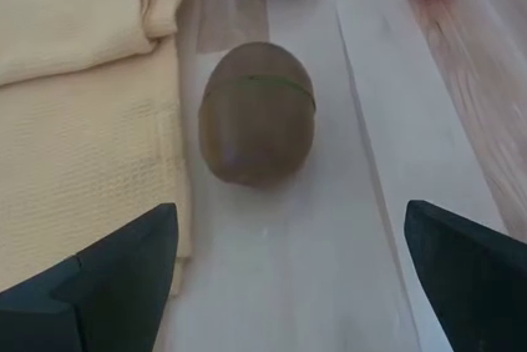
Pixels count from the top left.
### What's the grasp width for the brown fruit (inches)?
approximately 1.9 inches

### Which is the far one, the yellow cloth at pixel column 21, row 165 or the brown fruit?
the yellow cloth

